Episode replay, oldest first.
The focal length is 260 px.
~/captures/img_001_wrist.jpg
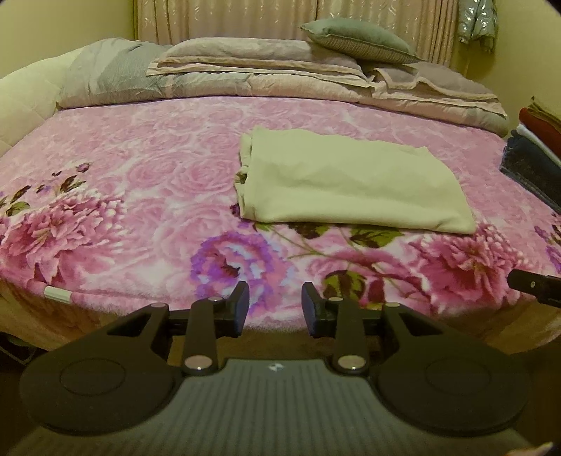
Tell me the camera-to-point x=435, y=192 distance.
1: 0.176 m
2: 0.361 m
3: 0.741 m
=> 2: 0.361 m
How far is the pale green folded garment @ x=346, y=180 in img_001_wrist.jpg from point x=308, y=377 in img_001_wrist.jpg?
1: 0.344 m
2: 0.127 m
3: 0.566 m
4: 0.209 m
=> 1: 0.344 m
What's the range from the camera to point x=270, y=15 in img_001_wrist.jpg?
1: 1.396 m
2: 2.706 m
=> 1: 1.396 m
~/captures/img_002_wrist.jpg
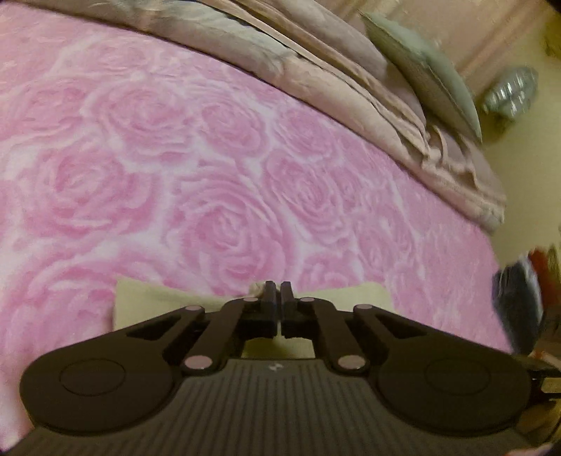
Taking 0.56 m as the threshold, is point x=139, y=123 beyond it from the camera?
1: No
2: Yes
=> 1: No
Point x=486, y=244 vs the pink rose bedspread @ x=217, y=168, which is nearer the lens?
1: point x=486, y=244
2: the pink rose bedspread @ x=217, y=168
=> 2: the pink rose bedspread @ x=217, y=168
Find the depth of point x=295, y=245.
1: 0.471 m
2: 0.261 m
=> 2: 0.261 m
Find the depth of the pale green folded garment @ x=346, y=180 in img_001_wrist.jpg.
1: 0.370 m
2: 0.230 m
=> 1: 0.370 m
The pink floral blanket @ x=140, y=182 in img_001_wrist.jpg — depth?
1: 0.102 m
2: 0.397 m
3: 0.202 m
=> 2: 0.397 m
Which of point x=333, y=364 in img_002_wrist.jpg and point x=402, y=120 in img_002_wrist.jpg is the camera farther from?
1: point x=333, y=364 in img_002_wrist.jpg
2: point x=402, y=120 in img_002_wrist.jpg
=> 2: point x=402, y=120 in img_002_wrist.jpg
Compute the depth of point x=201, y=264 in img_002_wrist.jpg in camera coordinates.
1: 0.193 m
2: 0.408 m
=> 1: 0.193 m
